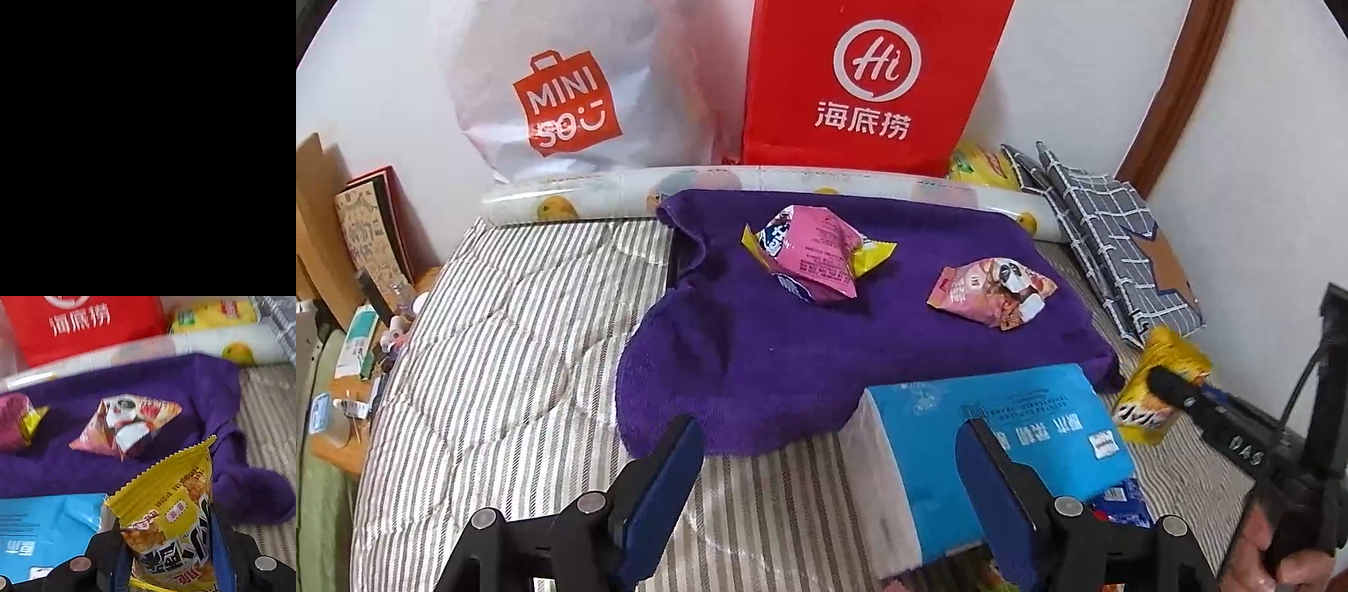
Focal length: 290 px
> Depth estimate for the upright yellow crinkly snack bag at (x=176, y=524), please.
100mm
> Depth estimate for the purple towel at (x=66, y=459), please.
288mm
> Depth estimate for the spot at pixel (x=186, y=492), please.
108mm
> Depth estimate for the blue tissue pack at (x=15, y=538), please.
155mm
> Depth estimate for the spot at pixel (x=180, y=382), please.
325mm
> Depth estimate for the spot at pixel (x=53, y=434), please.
323mm
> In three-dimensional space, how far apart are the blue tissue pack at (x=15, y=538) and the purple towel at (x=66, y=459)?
139mm
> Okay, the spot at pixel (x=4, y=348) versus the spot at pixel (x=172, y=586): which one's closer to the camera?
The spot at pixel (x=172, y=586)
